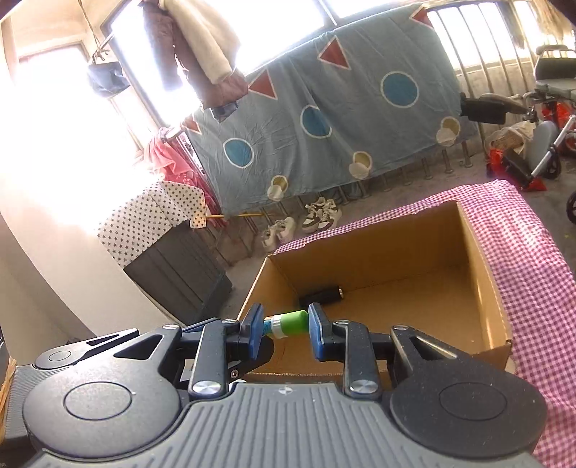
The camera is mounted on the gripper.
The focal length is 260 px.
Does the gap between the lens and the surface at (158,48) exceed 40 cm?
Yes
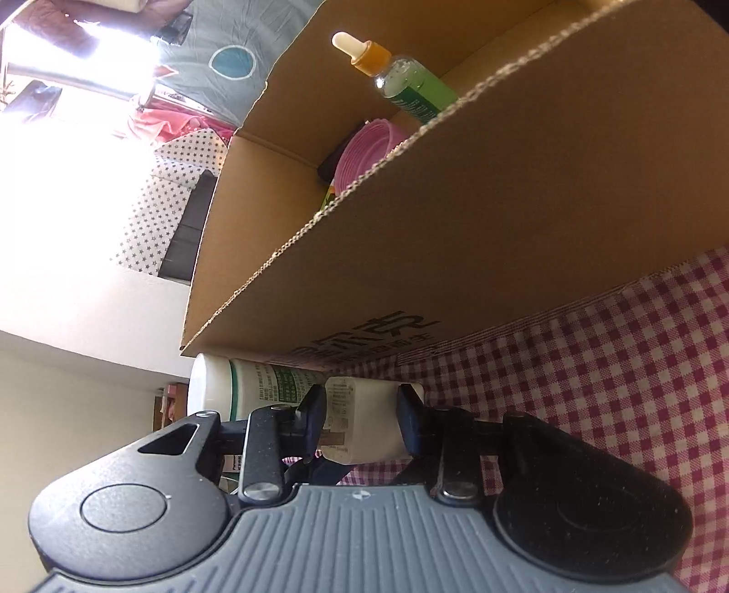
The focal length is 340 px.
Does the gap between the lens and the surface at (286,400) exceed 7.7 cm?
Yes
